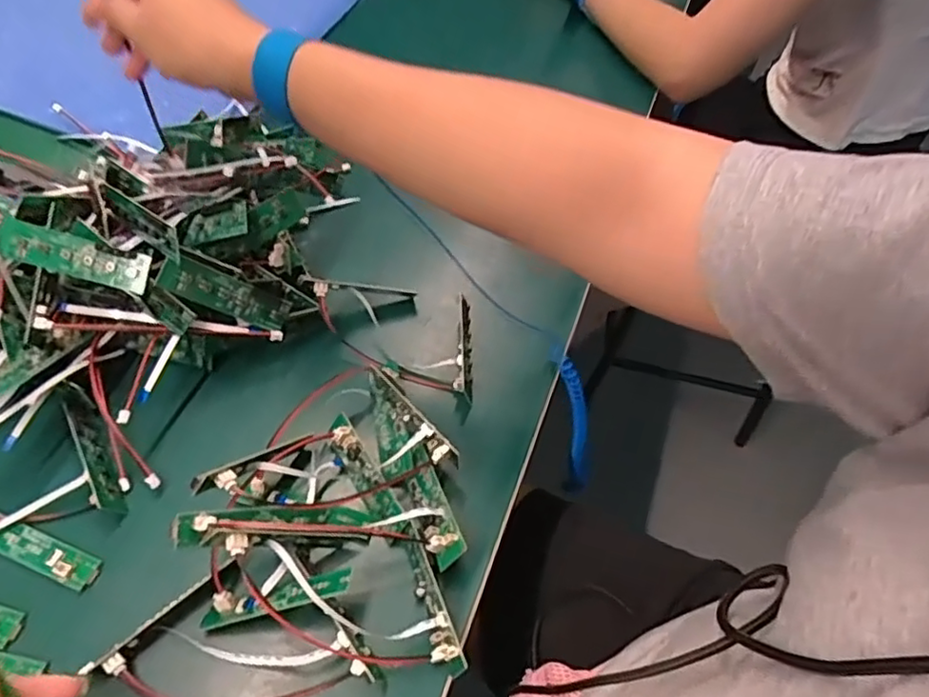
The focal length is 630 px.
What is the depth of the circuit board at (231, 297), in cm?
39.4
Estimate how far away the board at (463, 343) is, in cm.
44.1
